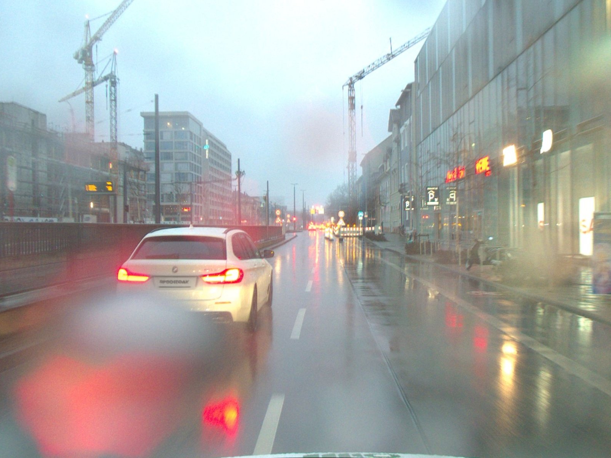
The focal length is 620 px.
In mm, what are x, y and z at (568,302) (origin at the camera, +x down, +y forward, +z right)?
(1456, 12702, 5466)

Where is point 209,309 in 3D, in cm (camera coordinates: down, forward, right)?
(89, 717, -111)

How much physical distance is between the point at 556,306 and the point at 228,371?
8222 millimetres

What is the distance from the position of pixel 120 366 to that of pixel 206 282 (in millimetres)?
1305

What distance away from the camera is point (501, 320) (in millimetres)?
10587

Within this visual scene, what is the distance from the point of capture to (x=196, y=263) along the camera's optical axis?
7.30 metres

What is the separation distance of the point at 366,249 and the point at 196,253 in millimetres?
71004

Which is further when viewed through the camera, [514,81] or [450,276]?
[450,276]

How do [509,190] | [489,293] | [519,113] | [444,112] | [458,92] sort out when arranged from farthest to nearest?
[444,112] > [458,92] > [509,190] > [519,113] > [489,293]

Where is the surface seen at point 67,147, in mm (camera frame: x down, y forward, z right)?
(-3420, 27229, -10416)

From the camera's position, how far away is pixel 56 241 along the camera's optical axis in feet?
30.3

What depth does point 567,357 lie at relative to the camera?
24.6ft

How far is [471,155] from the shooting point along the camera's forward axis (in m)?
26.5

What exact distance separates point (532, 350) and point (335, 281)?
184 feet

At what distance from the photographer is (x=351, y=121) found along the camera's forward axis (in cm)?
6340

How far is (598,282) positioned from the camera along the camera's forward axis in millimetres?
12280

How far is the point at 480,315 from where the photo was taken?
1104cm

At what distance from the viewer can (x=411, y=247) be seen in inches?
1430

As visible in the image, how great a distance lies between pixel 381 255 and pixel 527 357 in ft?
232

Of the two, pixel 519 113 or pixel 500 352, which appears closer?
pixel 500 352

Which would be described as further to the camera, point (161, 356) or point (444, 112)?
point (444, 112)

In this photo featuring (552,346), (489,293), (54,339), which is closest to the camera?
(54,339)

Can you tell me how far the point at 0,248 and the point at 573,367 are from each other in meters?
6.93
